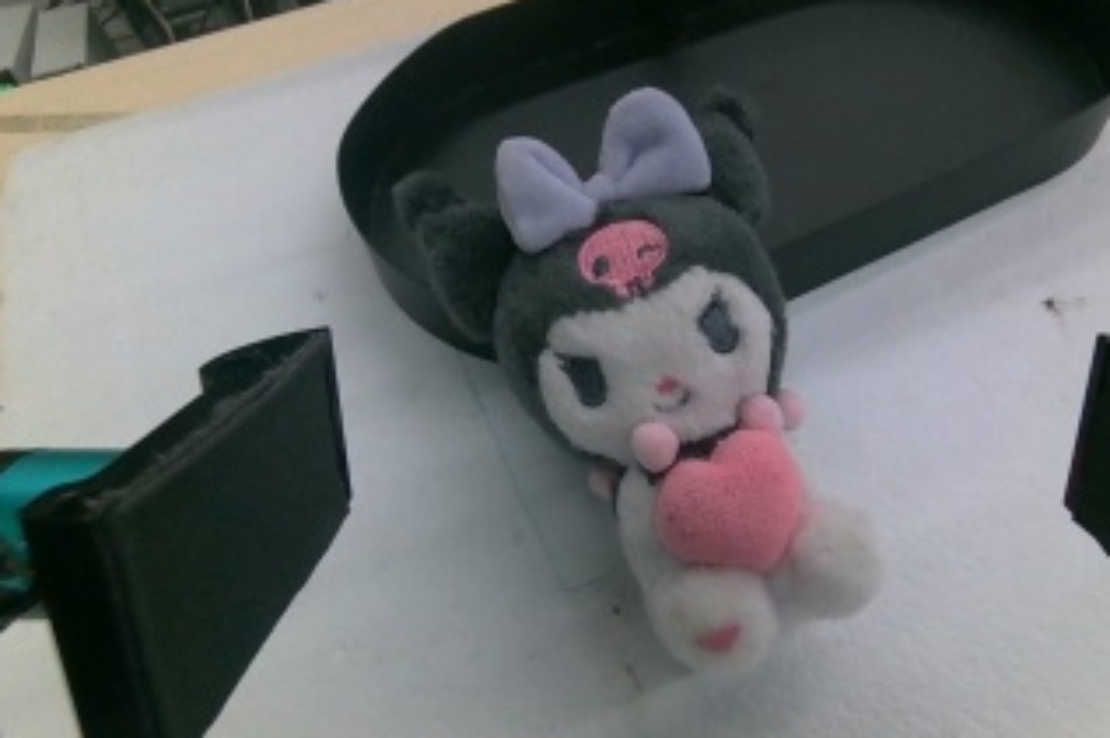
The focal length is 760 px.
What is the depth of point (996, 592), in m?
0.184
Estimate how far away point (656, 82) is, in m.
0.309
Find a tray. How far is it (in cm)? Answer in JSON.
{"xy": [926, 40], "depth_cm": 31.8}
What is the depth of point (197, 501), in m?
0.062
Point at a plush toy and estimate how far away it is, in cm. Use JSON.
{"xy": [607, 274], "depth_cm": 15.6}
